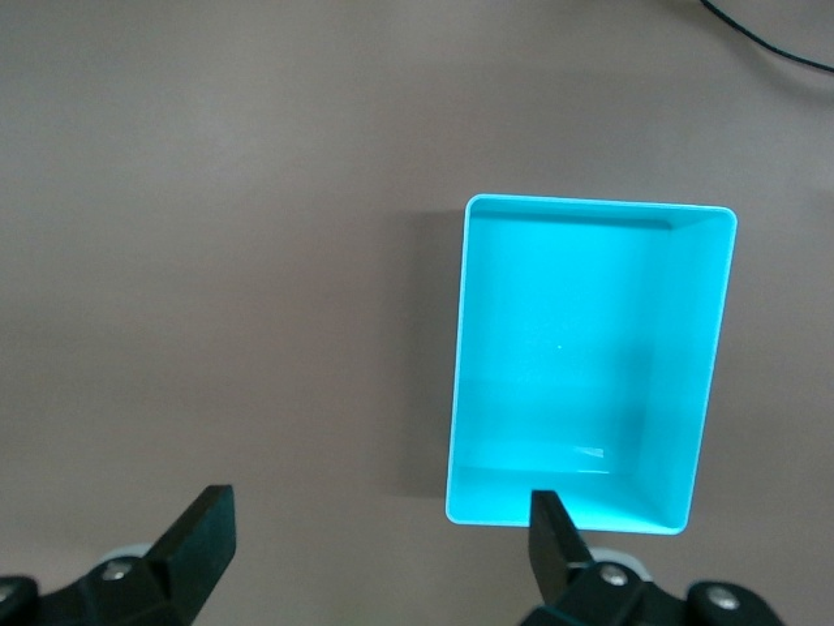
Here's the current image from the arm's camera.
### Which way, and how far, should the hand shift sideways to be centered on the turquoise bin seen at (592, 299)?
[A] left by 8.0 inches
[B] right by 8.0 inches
B

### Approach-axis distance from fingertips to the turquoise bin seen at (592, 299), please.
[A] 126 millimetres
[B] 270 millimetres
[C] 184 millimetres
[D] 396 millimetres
D

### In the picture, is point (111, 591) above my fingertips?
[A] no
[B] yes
A

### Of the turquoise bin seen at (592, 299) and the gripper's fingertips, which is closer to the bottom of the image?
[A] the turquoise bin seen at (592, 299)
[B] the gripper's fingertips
B

